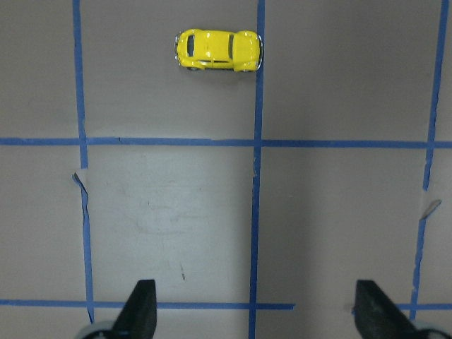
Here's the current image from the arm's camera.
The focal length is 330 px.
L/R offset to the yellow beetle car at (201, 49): Left: 0.05 m.
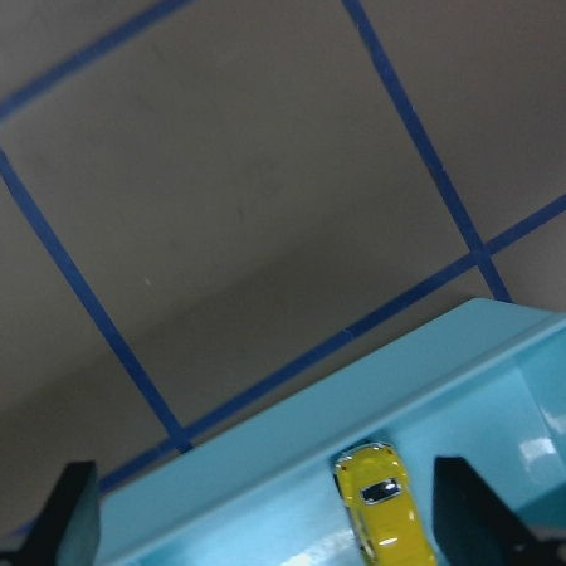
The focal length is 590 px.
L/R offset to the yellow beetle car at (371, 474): Right: 0.09 m.
